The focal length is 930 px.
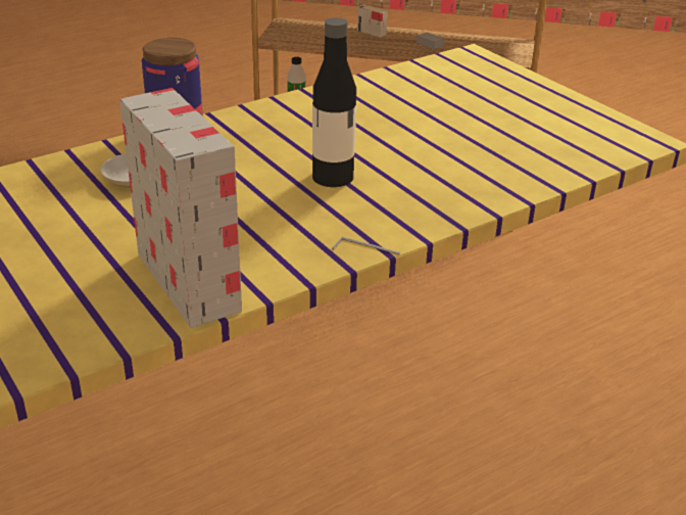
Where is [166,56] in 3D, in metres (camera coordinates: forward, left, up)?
(1.331, 0.254, 0.289)

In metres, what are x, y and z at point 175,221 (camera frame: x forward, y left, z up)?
(0.985, 0.179, 0.039)

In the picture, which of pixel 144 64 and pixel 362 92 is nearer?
pixel 144 64

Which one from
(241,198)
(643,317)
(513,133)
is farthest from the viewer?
(643,317)

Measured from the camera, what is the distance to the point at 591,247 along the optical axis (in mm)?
2705

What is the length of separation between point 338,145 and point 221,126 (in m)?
0.273

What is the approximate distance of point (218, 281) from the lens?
1032mm

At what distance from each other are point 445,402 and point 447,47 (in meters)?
1.022

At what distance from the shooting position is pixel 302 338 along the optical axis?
91.66 inches

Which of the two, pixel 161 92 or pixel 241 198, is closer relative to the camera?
pixel 161 92

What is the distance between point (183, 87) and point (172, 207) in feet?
1.409

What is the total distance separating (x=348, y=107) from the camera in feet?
4.123

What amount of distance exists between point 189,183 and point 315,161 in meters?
0.385

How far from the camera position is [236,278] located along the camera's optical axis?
1043mm

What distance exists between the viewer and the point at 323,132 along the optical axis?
1.273m

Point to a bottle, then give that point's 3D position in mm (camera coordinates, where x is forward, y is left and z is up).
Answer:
(334, 111), at (1252, 12, 196)

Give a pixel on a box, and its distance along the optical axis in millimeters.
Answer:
(184, 203), 956 millimeters

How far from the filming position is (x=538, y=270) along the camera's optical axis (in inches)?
102.53

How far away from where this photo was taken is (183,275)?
101.4 cm
